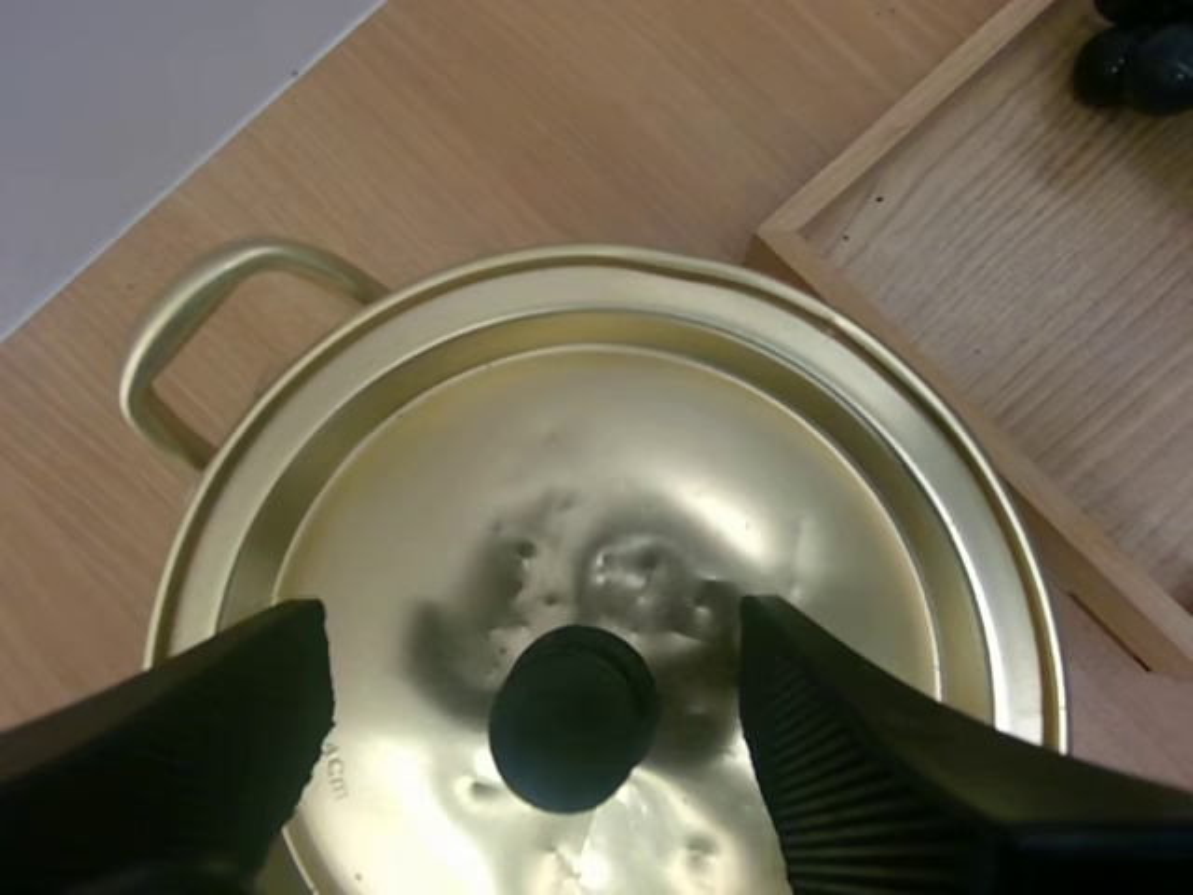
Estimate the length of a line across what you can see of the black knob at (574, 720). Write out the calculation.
Physical span ≈ 2.4 cm
Opposite edges: (512, 670), (632, 767)
Span in pixels = √((632 − 512)² + (767 − 670)²) = 154 px
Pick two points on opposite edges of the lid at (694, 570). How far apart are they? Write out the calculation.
Physical span ≈ 16.2 cm
Opposite edges: (166, 570), (1037, 570)
Span in pixels = 1037 − 166 = 871 px
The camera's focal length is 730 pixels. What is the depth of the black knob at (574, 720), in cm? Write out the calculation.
Distance = focal length × physical span / span in pixels = 730 × 2.4 / 154 = 11.4 cm
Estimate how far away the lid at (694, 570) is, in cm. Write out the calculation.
Distance = focal length × physical span / span in pixels = 730 × 16.2 / 871 = 13.6 cm
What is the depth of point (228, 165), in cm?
23.5
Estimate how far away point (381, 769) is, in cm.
13.6
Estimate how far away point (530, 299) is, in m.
0.141
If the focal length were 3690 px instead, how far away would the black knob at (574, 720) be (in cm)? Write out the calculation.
Distance = focal length × physical span / span in pixels = 3690 × 2.4 / 154 = 57.5 cm
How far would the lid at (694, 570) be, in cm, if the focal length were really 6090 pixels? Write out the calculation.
Distance = focal length × physical span / span in pixels = 6090 × 16.2 / 871 = 113.3 cm
